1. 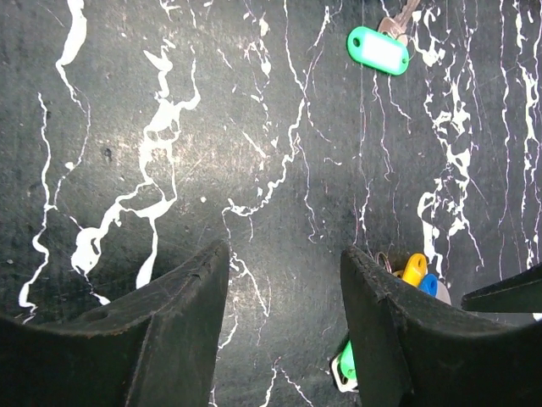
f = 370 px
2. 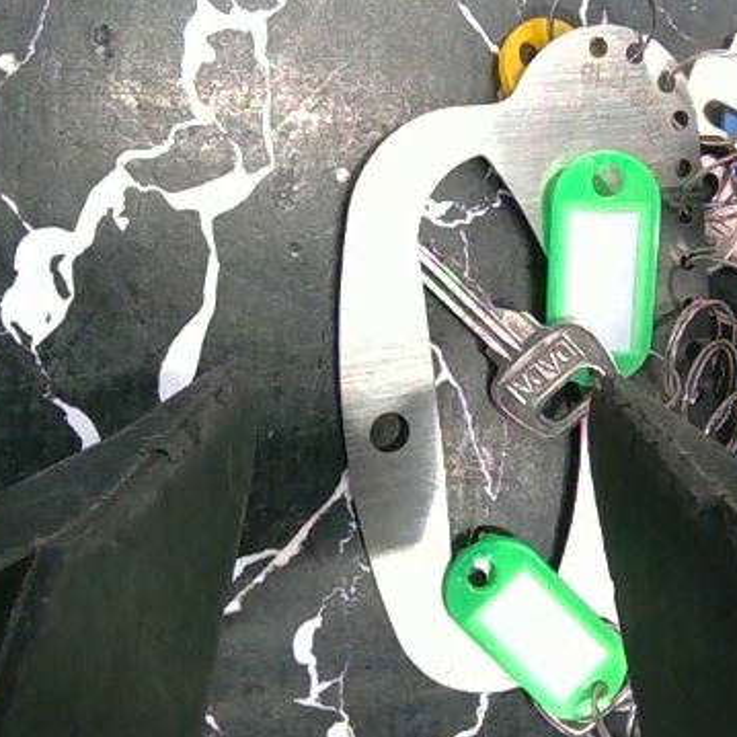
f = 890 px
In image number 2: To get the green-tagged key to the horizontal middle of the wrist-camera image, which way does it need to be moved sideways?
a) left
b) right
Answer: a
